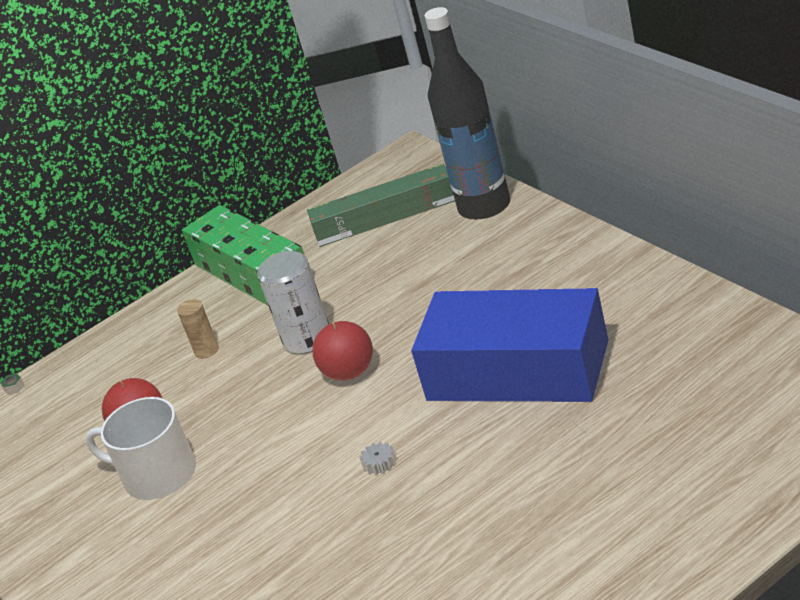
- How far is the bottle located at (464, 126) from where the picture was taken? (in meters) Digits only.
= 2.13
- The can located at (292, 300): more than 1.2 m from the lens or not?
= yes
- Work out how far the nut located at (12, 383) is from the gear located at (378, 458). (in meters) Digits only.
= 0.58
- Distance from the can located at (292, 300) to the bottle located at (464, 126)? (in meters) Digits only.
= 0.34
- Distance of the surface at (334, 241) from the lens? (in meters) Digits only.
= 2.26
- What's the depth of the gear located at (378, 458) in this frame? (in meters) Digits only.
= 1.86
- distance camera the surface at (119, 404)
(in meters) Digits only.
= 1.97
